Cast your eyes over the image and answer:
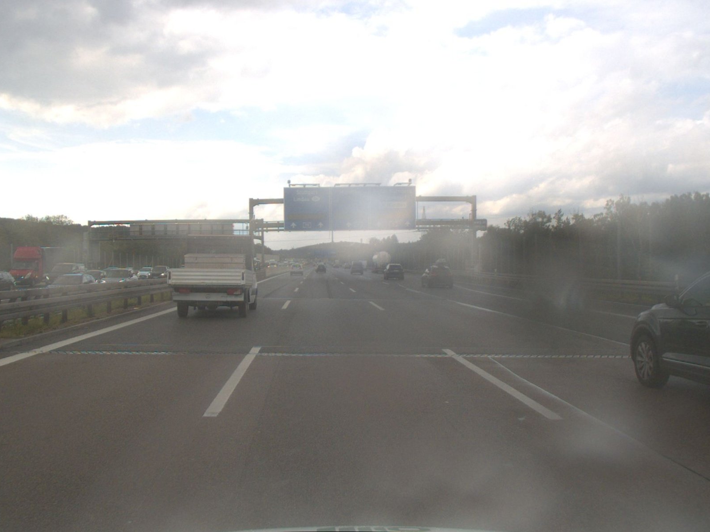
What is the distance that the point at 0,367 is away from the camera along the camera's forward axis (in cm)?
1007

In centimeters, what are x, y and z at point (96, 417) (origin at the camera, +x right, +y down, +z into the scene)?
(-248, 139, 683)

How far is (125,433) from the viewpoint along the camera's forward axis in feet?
20.5

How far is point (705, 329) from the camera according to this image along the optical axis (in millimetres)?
8012

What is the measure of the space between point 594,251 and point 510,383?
3769 cm

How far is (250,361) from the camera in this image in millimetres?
10880

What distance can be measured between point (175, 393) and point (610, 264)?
3905 cm

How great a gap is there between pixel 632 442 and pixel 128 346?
8.89 m

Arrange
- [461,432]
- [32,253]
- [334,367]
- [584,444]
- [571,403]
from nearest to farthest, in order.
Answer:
[584,444] → [461,432] → [571,403] → [334,367] → [32,253]

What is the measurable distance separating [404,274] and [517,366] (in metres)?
63.7

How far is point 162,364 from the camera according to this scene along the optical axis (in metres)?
10.6

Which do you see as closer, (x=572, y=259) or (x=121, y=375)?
(x=121, y=375)

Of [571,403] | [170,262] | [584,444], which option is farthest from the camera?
[170,262]

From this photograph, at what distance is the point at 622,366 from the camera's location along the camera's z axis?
10803 millimetres

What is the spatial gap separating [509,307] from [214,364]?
54.9 ft

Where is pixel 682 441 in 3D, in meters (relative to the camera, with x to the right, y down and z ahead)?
(2.82, 1.44, 6.25)

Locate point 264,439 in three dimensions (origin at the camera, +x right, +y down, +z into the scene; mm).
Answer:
(-771, 1405, 6063)

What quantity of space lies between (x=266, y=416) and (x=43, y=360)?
211 inches

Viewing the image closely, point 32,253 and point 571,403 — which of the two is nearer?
point 571,403

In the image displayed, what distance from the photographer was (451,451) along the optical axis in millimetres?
5776

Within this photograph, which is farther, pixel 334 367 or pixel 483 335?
pixel 483 335

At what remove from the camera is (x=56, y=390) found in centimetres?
828

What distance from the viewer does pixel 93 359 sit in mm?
10936
